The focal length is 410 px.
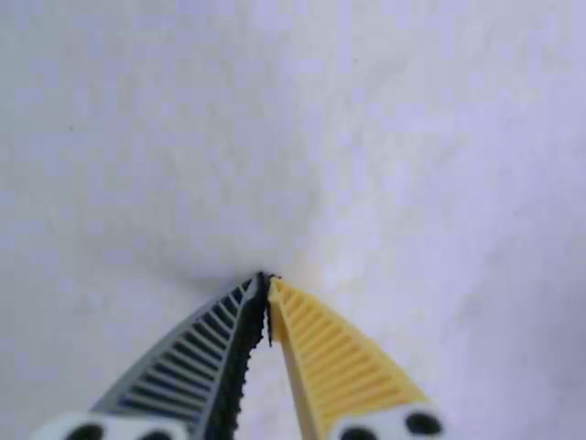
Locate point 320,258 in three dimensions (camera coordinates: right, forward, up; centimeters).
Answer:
(0.8, 12.4, -1.1)

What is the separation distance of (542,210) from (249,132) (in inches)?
3.56

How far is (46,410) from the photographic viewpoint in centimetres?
13.2

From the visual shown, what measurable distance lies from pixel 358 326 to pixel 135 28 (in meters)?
0.106

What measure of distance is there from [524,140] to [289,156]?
0.068 meters

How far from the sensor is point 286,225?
122 millimetres

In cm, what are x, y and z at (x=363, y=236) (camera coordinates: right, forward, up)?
(2.1, 12.3, -0.5)

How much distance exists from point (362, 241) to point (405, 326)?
3.1cm

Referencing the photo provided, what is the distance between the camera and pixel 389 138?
0.389 ft

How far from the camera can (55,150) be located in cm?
11.5

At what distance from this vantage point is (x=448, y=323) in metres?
0.131

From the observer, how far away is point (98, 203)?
118 millimetres

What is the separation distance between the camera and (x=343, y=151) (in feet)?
0.389

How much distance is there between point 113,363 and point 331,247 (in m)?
0.077

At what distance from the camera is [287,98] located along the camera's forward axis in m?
0.115

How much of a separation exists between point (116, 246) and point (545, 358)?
140 mm

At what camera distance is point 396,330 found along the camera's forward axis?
0.130m

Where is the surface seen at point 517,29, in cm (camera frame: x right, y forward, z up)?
(6.2, 11.5, 5.3)
